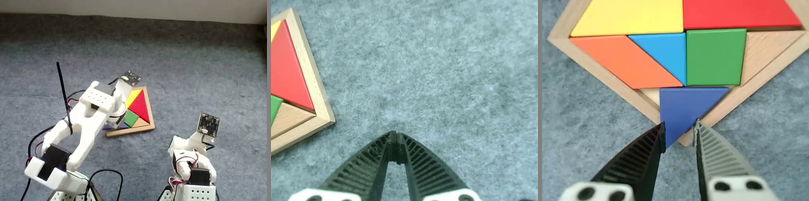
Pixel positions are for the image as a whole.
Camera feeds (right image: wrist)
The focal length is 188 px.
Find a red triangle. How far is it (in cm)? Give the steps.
Pixel: (738, 12)
Endpoints: (683, 14), (795, 14)
Span in the image = 795 − 683 = 112 px
True span ≈ 6.3 cm
Depth = focal length × true span / span in the image = 188 × 6.3 / 112 = 10.6 cm
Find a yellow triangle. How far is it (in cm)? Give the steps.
Pixel: (629, 16)
Endpoints: (580, 18), (682, 14)
Span in the image = √((682 − 580)² + (18 − 14)²) = 102 px
True span ≈ 5.9 cm
Depth = focal length × true span / span in the image = 188 × 5.9 / 102 = 10.9 cm
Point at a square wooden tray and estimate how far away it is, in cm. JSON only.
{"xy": [759, 82], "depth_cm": 12.4}
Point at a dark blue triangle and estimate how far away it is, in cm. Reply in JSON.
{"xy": [686, 106], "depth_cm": 13.2}
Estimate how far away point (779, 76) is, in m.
0.131
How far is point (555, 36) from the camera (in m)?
0.115
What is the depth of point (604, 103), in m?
0.143
